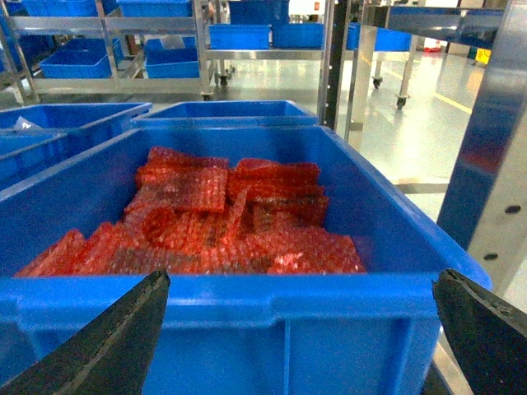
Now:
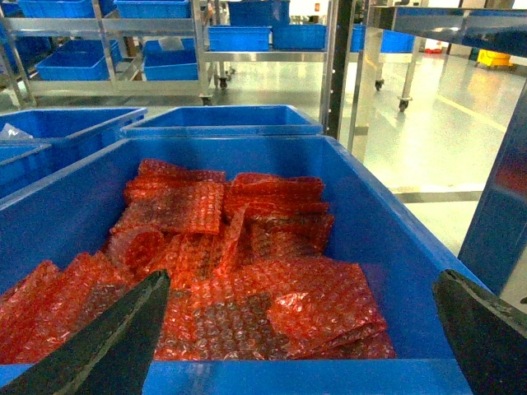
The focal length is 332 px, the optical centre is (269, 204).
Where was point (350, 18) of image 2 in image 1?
[345, 17]
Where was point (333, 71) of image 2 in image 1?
[330, 67]
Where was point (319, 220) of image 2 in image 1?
[315, 201]
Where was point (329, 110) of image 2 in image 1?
[326, 105]
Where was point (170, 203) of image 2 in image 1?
[179, 186]
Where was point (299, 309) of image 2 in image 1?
[295, 265]
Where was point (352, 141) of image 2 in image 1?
[347, 135]
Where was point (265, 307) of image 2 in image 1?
[266, 266]
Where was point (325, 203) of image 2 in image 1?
[321, 187]
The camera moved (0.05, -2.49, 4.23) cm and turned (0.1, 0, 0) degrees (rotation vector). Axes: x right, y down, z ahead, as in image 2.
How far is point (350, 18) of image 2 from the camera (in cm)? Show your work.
Same point in image 1: (345, 17)
Lens distortion: small
Corrected for the turn = (345, 17) rotated by (-0.1, 0, 0) degrees = (345, 18)
Disparity in x = 345 − 350 = -5 px, too small to triangulate
Estimated depth ≈ 72.6 cm
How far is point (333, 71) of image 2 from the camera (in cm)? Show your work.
Same point in image 1: (330, 67)
Lens distortion: small
Corrected for the turn = (330, 67) rotated by (-0.1, 0, 0) degrees = (330, 68)
Disparity in x = 330 − 333 = -3 px, too small to triangulate
Estimated depth ≈ 78.2 cm
